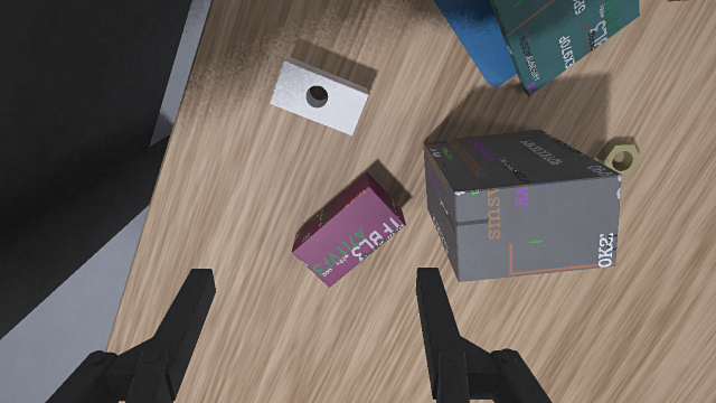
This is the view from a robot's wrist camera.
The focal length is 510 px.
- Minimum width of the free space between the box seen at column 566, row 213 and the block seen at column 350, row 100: 6 cm
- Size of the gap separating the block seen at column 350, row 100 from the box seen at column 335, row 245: 4 cm
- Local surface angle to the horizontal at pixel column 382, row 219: 0°
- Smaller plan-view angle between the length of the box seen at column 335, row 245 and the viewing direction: 51°
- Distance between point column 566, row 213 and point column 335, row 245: 17 cm
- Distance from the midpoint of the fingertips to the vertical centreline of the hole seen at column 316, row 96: 4 cm
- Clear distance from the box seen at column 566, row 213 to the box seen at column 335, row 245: 2 cm
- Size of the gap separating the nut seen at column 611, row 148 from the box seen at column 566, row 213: 5 cm
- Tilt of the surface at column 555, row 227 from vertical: 90°
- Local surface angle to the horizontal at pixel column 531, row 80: 39°
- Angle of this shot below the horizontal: 71°
